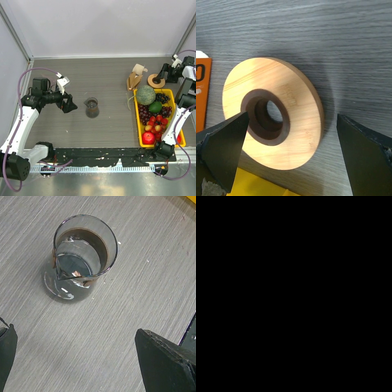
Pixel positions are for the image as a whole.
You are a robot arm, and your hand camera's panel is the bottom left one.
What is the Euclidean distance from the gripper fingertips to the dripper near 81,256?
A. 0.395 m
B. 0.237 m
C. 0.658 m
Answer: B. 0.237 m
